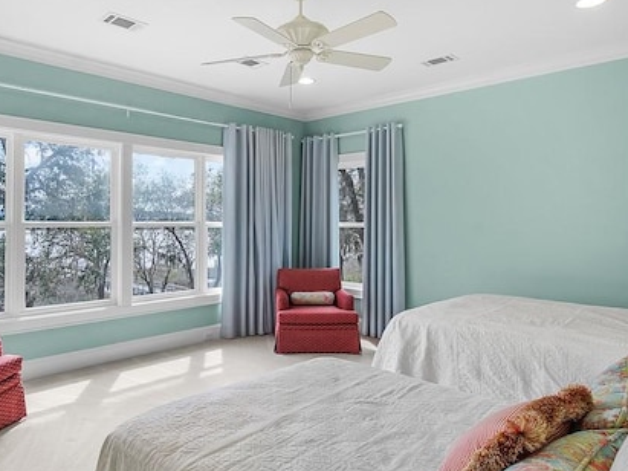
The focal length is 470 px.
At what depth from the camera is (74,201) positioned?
398cm

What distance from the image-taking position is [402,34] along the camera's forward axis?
3.56m

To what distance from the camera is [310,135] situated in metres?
6.02

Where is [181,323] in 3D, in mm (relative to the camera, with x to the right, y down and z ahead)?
(-1383, 910, 4754)

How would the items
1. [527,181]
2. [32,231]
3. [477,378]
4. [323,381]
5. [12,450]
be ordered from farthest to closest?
[527,181] → [32,231] → [477,378] → [12,450] → [323,381]

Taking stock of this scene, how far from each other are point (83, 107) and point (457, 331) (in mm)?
3448

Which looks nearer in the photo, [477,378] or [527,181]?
[477,378]

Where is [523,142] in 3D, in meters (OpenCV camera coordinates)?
(1.83, -0.82, 4.50)

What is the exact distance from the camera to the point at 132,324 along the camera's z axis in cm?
431

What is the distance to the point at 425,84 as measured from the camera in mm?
4899

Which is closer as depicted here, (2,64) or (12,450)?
(12,450)

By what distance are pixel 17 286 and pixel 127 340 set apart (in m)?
1.11

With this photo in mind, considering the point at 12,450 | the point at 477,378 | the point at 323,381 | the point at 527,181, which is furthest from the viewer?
the point at 527,181

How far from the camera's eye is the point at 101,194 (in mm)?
4181

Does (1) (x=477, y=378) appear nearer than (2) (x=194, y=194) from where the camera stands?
Yes

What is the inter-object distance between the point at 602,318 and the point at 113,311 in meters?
3.74

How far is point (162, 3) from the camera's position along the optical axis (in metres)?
2.84

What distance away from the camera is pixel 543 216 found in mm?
4422

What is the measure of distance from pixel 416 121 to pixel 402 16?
1.95m

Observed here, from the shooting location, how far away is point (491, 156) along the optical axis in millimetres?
4684

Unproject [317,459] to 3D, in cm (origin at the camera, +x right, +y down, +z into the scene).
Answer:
(0, 65, 138)

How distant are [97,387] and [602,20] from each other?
4.44 metres

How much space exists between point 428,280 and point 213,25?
3.27 metres
